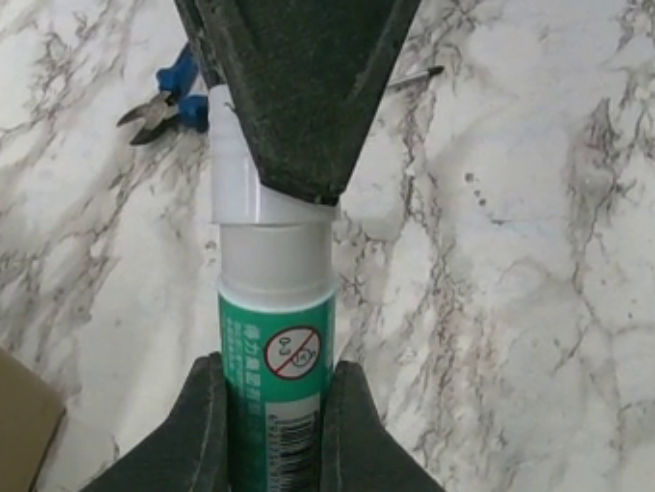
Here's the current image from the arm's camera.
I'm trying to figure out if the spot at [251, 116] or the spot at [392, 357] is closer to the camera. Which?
the spot at [251, 116]
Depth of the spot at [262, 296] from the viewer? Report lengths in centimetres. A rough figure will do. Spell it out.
twelve centimetres
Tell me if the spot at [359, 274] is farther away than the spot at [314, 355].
yes
